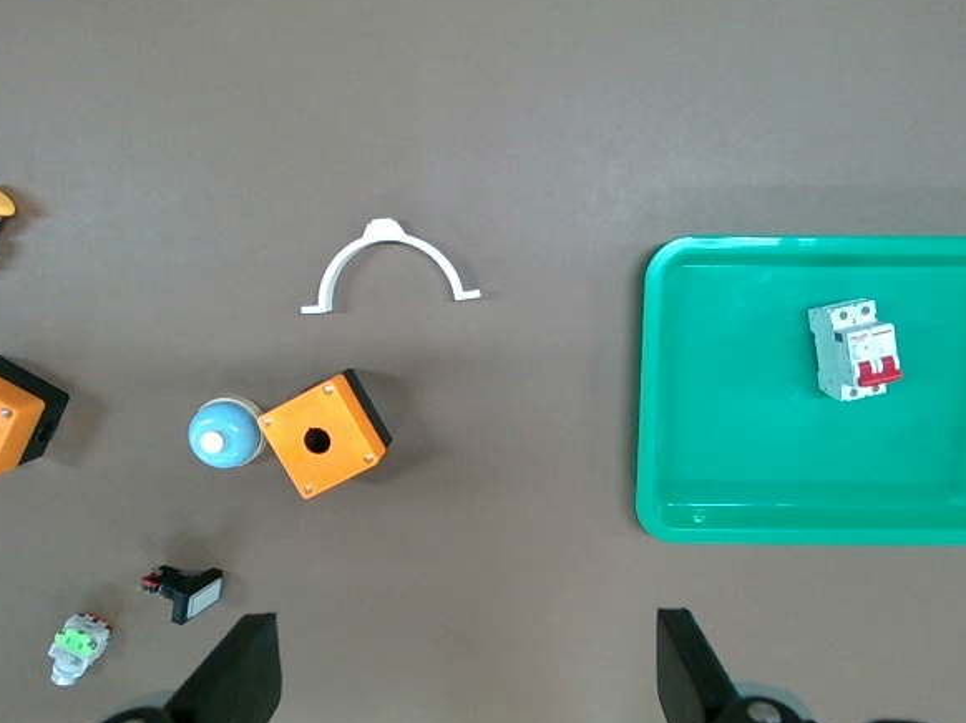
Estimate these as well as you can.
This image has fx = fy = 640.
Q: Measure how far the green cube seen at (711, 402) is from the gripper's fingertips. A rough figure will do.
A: This image doesn't seem to have a green cube in it.
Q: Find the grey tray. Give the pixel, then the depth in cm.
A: I can't answer that: there isn't a grey tray in the photo.
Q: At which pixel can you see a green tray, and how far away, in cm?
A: (664, 420), 57 centimetres
